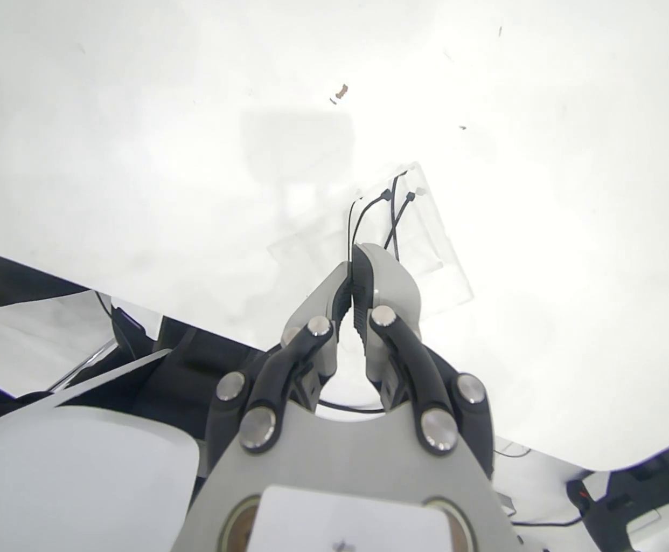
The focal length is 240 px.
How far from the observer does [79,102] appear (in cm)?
14.0

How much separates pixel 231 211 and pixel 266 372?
12.4cm

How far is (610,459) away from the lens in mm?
279

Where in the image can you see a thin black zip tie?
[349,226]

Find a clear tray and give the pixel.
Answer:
[444, 261]

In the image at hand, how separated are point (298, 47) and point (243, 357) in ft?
1.85

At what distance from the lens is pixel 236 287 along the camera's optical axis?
0.629 feet

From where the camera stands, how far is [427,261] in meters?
0.17

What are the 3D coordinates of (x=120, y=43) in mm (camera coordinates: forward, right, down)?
(125, -112, -122)

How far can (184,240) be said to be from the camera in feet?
0.58

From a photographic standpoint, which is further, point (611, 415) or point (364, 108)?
point (611, 415)

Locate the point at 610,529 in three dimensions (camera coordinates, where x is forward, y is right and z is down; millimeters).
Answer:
(1212, 1434, 1312)

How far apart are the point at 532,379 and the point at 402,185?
228 mm

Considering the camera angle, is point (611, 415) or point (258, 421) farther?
point (611, 415)

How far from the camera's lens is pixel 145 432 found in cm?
22.3

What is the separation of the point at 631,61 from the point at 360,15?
6.02 inches

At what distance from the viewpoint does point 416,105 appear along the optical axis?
128 millimetres

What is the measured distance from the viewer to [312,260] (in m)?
0.18

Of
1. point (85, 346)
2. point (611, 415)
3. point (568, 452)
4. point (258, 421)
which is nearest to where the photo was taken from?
point (258, 421)
